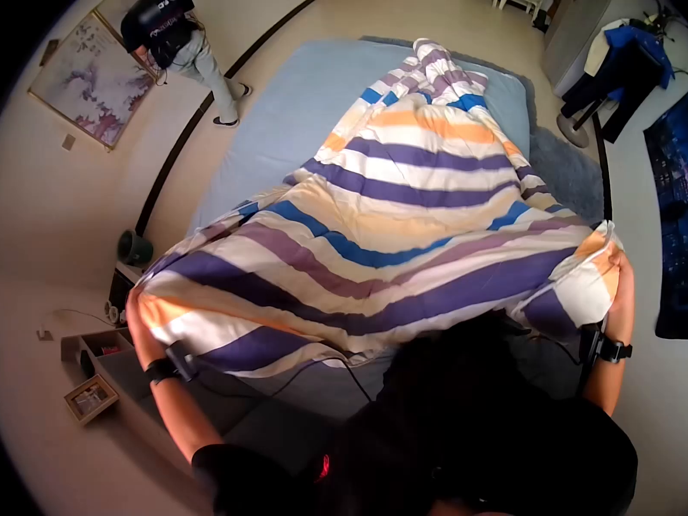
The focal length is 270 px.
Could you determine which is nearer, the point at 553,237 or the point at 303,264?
the point at 553,237

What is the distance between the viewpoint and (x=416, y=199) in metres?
0.978

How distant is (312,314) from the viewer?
2.443 feet

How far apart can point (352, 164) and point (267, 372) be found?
2.663ft

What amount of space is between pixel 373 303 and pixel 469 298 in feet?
1.098

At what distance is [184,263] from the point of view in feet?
1.544

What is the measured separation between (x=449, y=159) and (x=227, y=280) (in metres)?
0.883

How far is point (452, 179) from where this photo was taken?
92.7 centimetres

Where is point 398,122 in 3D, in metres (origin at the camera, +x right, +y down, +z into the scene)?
(0.202, -0.542, 0.938)

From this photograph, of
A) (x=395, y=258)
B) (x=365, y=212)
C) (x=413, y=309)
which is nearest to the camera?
(x=413, y=309)

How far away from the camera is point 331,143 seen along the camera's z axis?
105.5 cm

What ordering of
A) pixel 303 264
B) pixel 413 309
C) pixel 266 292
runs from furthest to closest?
pixel 303 264 > pixel 266 292 > pixel 413 309

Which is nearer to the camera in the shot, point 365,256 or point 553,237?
point 553,237

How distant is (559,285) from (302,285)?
0.631 m

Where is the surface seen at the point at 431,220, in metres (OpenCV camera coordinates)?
(0.321, -0.140, 0.936)

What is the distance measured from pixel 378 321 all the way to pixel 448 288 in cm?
21.9

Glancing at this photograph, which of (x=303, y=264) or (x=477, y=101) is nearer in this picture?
(x=303, y=264)

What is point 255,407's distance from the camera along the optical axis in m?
0.777

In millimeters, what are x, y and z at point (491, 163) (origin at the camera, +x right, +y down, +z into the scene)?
(571, -390, 887)

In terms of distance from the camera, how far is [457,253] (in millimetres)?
655

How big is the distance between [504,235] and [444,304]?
0.230m

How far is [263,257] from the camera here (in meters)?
0.644

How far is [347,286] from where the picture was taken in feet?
2.745
